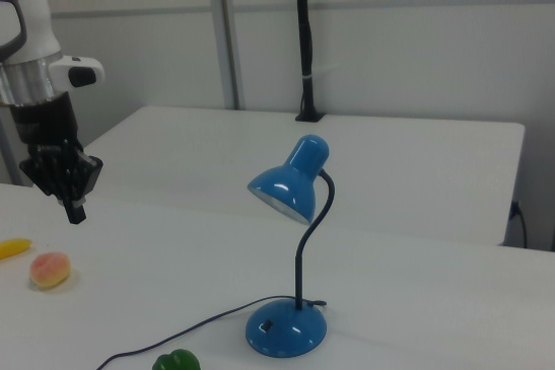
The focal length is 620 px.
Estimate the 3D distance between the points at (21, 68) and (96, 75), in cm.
8.9
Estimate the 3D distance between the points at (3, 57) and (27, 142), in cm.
12.5
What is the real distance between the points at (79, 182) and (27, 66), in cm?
16.0
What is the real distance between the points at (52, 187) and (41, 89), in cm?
14.7
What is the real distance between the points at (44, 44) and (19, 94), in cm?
6.7
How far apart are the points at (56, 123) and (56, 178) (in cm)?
8.9
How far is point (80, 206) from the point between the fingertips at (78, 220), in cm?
2.9
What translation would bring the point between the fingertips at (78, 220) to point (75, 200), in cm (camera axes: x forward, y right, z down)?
-2.9, 0.3, -2.7
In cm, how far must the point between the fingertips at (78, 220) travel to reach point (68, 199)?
4.3
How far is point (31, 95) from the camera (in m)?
0.74
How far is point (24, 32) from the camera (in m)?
0.70
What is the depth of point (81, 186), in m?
0.81
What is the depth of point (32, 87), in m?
0.74
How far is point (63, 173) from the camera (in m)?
0.81
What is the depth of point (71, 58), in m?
0.77
